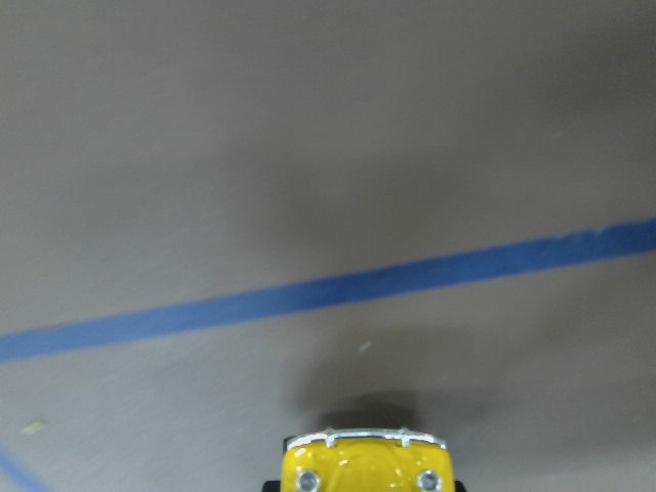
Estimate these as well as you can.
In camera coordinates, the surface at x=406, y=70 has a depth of 5 inches.
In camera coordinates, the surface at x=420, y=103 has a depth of 5 inches.
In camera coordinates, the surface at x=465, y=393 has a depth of 7 inches.
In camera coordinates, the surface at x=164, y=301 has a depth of 6 inches.
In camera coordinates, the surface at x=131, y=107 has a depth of 5 inches.
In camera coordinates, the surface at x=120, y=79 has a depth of 5 inches.
